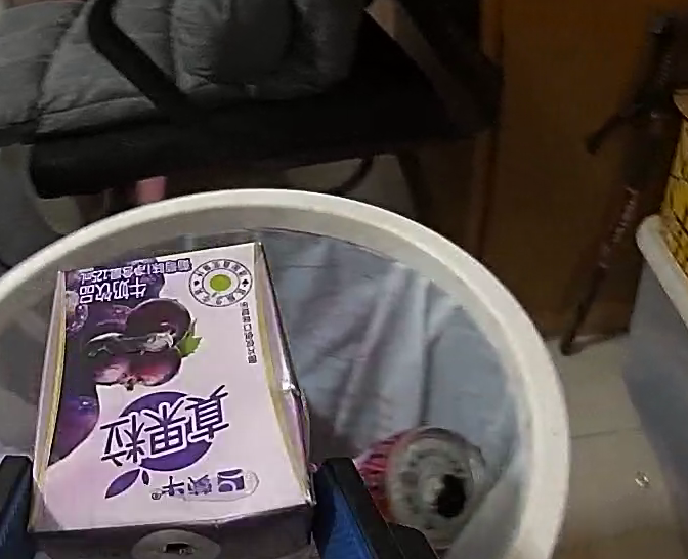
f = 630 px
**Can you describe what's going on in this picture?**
A gripper with dark blue fingers holds a purple and white drink carton, printed with grapes and seen upside down, over a round white-rimmed bin. Inside the bin are a pale liner and a red and silver can-like container. Behind it are a grey padded item on a black seat or frame, a brown wooden panel and part of a pale container on the right.

**From where this photo was taken, how far away is the purple milk carton at (172,406) (cm)? No need to be exact.**
11

**Tell me the distance from the viewpoint to the spot at (428,473). [cm] No need to be exact.**
23

**Point (342,323) — depth (cm)? No need to be exact.**
30

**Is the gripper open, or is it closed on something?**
Closed on a carton

**Estimate how far from the lens point (476,384) is. [cm] No need to be exact.**
25

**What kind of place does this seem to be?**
It looks like an indoor room with a light tiled floor, with a round white-rimmed bin in front of some furniture.

